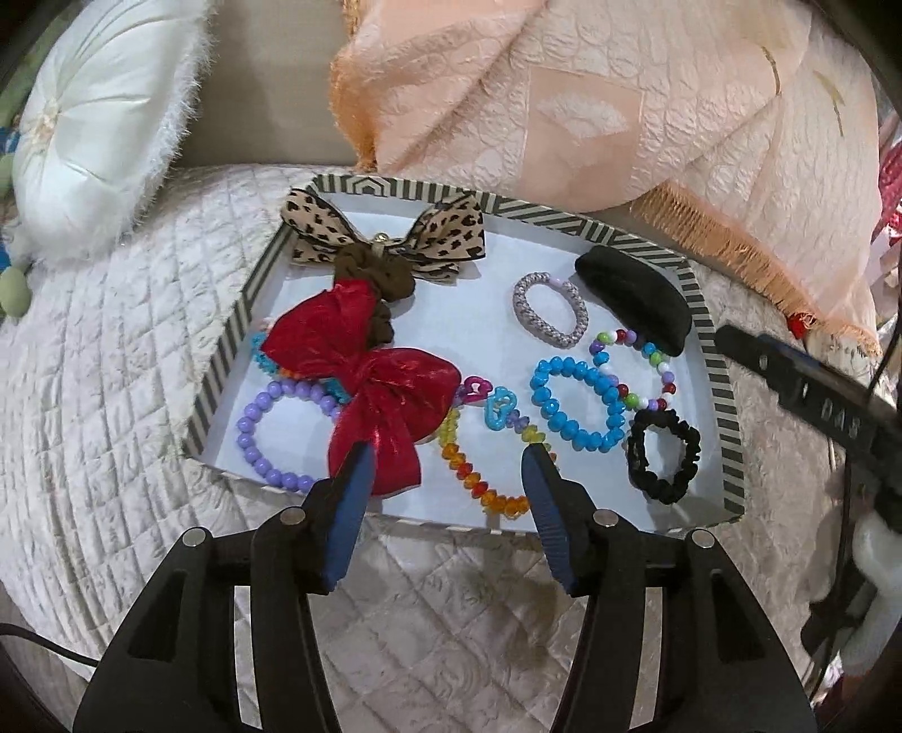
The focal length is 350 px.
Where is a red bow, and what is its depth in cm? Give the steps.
Location: (402, 390)
Edge pixels: (322, 293), (419, 469)
Size in pixels = √((419 − 322)² + (469 − 293)²) = 201 px
True size ≈ 10.1 cm
Distance = focal length × true size ÷ size in pixels = 350 × 10.1 ÷ 201 = 17.6 cm
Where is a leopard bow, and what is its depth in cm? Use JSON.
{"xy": [446, 238], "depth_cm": 22.7}
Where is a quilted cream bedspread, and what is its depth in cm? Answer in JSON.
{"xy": [443, 630], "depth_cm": 14.2}
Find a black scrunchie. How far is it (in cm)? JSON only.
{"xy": [643, 479], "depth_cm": 18.3}
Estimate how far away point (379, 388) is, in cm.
17.0
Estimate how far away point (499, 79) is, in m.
0.220
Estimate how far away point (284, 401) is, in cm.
18.5
